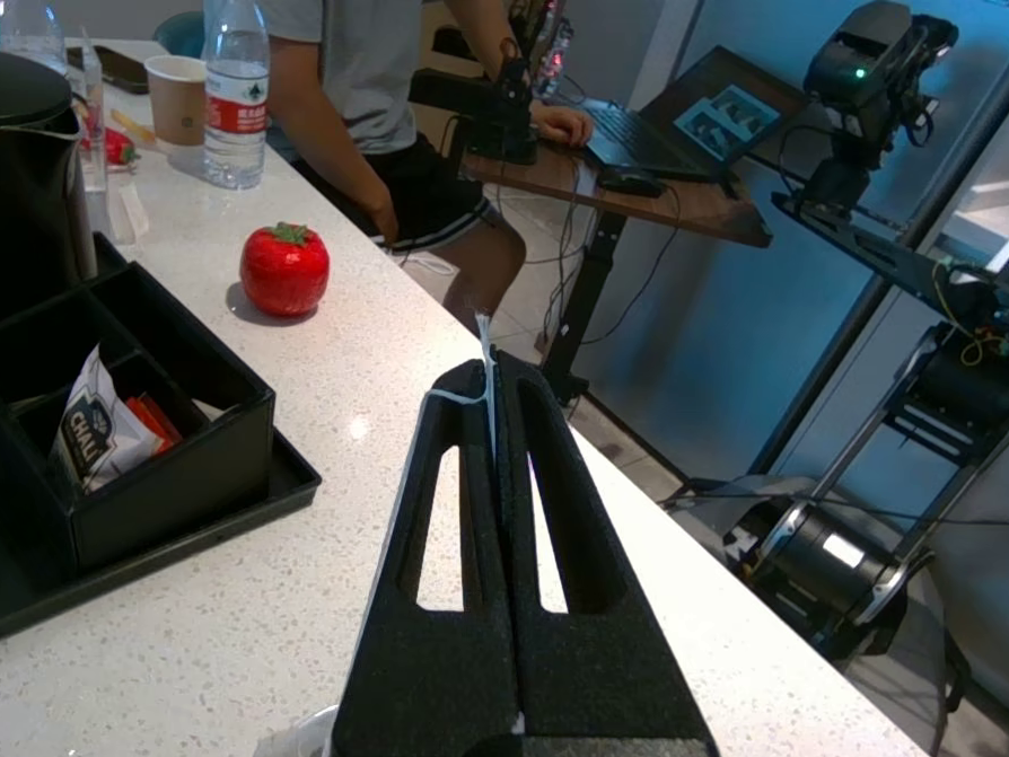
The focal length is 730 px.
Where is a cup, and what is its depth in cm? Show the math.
Position in the image: (177, 71)
Opposite edges: (175, 55), (175, 143)
Apparent span = 143 - 55 = 88 px
Real span ≈ 9.2 cm
Depth = focal length × real span / apparent span = 730 × 9.2 / 88 = 76.3 cm
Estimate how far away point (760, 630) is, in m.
0.464
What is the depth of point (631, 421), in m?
1.941
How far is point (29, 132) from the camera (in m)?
0.393
